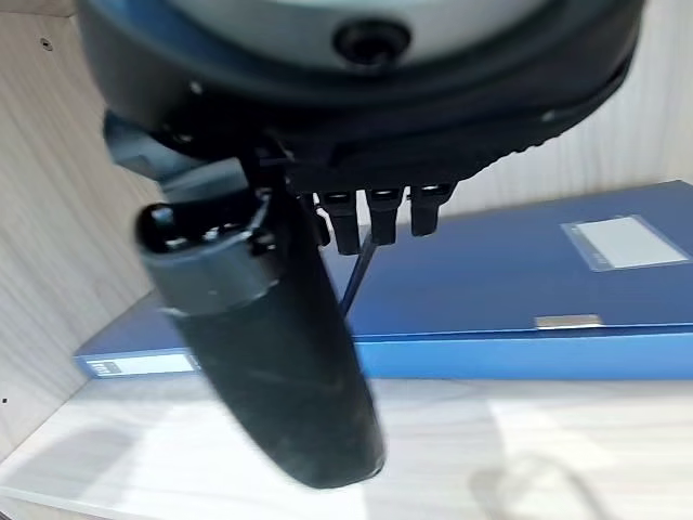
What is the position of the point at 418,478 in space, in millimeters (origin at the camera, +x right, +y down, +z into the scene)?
(39, 110, 172)

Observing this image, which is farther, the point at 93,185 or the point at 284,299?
the point at 93,185

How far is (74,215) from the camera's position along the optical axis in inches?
13.19

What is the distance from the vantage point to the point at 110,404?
11.59 inches

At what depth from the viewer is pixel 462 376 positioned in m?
0.210

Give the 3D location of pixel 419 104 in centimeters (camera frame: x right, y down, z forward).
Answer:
(1.1, -2.4, 4.9)

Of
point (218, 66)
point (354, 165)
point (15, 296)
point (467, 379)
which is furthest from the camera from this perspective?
point (15, 296)

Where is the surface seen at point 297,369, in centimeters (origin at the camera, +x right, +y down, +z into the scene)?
(-1.0, 2.1, 6.7)

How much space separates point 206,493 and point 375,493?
0.106 m

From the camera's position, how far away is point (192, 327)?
0.060 m

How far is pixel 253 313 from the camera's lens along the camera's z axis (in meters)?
0.059

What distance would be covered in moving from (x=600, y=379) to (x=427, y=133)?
200 millimetres

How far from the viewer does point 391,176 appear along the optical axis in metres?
0.070

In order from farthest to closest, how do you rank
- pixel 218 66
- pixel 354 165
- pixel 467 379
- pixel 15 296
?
pixel 15 296 → pixel 467 379 → pixel 354 165 → pixel 218 66

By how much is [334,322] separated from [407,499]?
14.4 centimetres

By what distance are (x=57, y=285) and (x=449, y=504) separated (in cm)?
37.7

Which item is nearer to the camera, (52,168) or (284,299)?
(284,299)

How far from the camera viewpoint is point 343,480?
9.2 cm

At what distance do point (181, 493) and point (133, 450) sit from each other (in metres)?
0.069

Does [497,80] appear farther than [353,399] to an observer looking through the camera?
No

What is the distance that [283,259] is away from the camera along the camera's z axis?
60 millimetres

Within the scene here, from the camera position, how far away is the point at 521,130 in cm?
5.6

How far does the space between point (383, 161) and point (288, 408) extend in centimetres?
5.6
